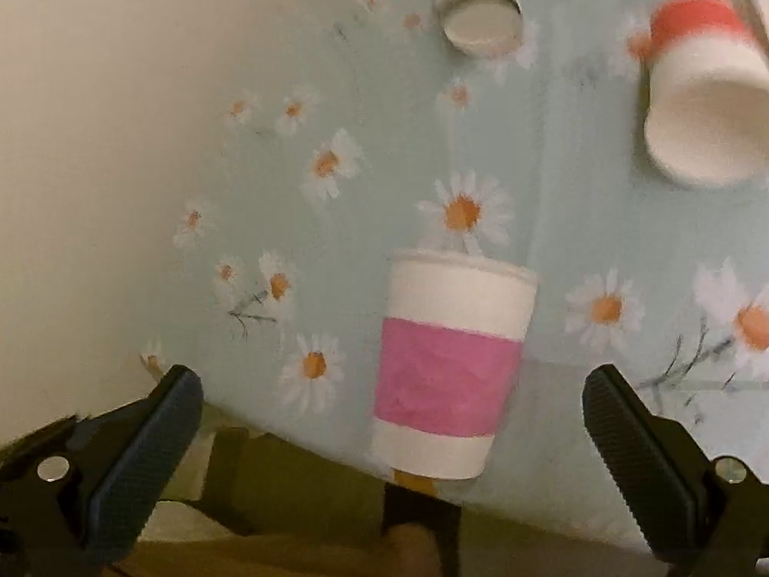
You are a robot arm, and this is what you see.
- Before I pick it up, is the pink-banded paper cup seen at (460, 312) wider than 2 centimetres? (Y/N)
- Y
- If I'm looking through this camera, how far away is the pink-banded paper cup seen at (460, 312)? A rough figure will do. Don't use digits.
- eighteen centimetres
